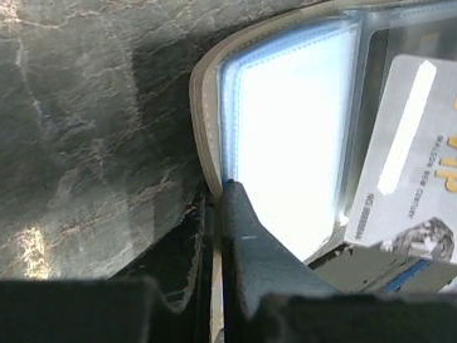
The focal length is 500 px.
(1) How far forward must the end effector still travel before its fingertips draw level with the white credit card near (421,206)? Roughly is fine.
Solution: Approximately 16 mm
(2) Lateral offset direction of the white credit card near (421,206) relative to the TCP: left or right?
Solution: Right
